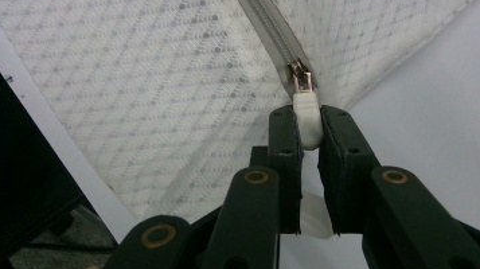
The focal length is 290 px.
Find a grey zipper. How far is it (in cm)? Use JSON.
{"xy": [283, 47], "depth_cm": 11.1}
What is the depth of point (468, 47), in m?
0.16
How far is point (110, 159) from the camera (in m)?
0.12
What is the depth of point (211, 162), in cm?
12.5
